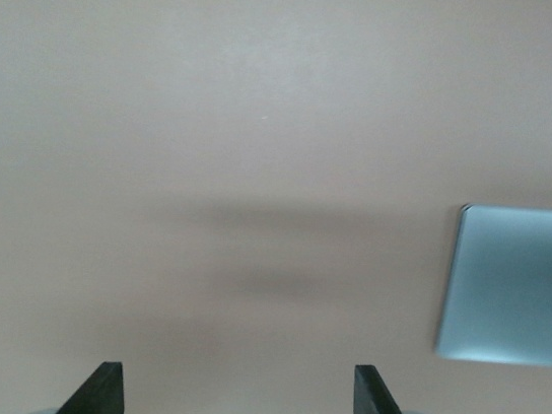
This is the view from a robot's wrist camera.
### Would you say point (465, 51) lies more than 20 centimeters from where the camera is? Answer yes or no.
yes

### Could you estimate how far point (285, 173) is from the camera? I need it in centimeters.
The camera is 48.1 centimeters from point (285, 173).

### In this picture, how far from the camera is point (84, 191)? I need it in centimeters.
Point (84, 191) sits about 48.6 centimeters away.

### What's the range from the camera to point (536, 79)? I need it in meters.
It's 0.460 meters away.

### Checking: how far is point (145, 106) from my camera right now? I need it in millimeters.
I'd estimate 466 millimeters.

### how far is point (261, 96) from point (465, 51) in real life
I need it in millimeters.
About 236 millimeters.

